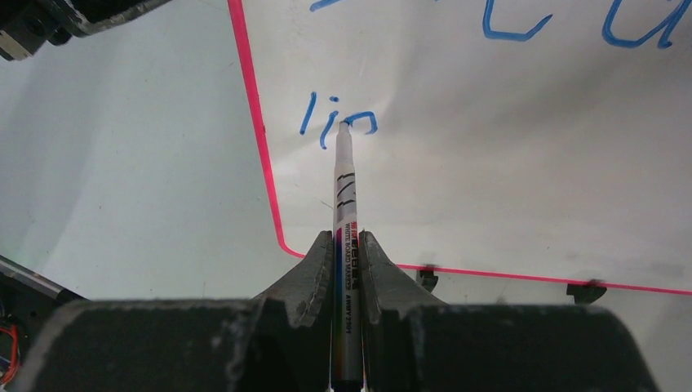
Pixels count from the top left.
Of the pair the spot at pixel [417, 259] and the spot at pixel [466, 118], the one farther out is the spot at pixel [417, 259].
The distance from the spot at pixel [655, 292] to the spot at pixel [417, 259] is 0.249 m.
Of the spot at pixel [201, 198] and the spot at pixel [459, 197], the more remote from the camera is the spot at pixel [201, 198].
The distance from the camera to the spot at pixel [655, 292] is 0.344 m.
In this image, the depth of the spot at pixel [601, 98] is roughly 0.161 m.
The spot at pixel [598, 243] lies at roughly 0.267 m from the camera.
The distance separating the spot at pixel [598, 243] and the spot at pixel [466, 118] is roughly 0.177 m.
